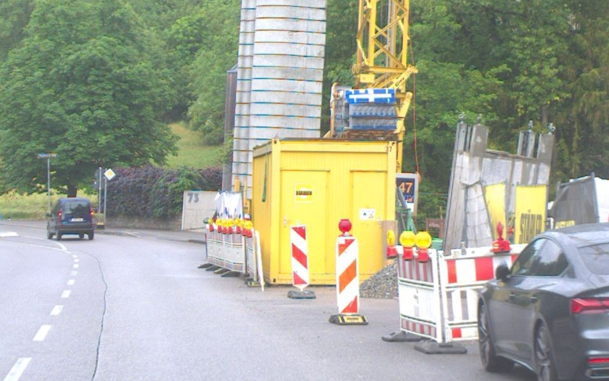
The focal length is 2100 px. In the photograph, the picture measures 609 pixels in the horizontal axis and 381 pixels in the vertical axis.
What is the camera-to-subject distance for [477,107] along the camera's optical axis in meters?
53.9

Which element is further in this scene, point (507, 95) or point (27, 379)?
point (507, 95)

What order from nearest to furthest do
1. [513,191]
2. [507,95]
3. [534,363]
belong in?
[534,363], [513,191], [507,95]

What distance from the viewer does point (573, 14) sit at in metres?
54.5

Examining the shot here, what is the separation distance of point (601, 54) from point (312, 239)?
74.8 feet

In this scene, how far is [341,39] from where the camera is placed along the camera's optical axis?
160 ft

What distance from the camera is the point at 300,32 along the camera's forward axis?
1912 inches

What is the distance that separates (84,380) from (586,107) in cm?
3863

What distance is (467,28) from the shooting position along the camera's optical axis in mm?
61143

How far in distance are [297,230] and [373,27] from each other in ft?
59.2

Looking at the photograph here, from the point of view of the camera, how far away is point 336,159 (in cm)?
4103

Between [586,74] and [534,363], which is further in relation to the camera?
[586,74]

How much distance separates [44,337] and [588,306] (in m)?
9.28

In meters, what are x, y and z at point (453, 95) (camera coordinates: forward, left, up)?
(54.41, -3.84, 2.45)

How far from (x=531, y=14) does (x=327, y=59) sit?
8892mm

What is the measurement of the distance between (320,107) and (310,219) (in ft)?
26.4

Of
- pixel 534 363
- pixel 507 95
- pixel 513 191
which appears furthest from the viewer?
pixel 507 95

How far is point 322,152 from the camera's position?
135 ft

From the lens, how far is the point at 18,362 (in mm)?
19953

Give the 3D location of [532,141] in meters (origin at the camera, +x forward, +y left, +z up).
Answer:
(55.71, -6.03, 1.28)

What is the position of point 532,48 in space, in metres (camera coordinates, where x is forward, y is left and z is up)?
(55.35, -5.97, 3.70)

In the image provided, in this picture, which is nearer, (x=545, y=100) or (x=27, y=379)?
(x=27, y=379)

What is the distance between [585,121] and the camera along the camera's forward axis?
185 feet
